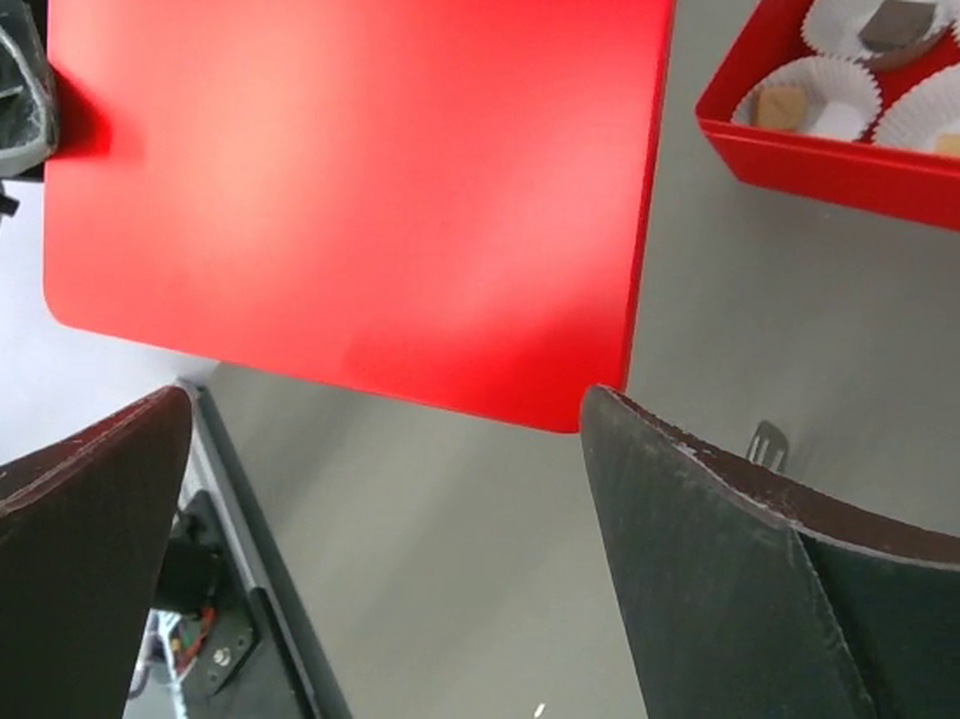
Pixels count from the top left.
<question>From the wrist camera view, is the chocolate @ (899, 23) on the gripper's left side? Return a boolean.</question>
<answer>false</answer>
<question>How far forward is the chocolate @ (899, 23), measured from the fingertips along where the gripper points in cm?</question>
<answer>27.7 cm</answer>
<question>Say whether the red box @ (884, 180) is less than 70 cm from the pincer tips. Return a boolean.</question>
<answer>true</answer>
